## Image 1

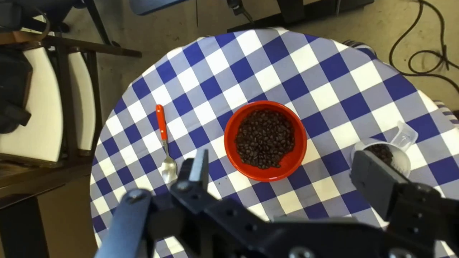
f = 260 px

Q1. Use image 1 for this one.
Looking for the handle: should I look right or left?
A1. Left

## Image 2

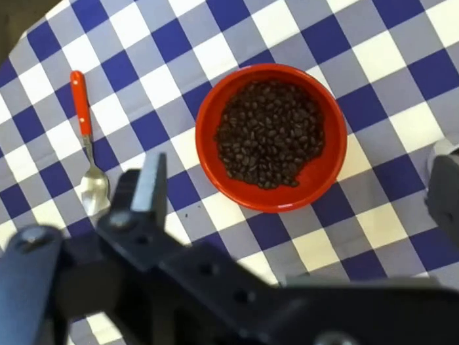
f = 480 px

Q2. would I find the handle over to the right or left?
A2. Left

